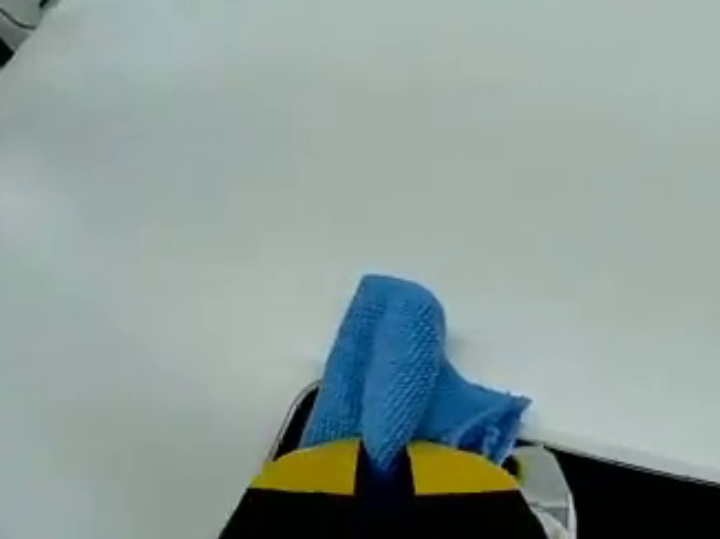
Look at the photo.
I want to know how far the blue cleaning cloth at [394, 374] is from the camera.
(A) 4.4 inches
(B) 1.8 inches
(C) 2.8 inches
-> (A) 4.4 inches
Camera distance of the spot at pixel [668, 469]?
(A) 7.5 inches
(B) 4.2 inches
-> (B) 4.2 inches
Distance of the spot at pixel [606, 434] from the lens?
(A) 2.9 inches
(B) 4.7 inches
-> (B) 4.7 inches
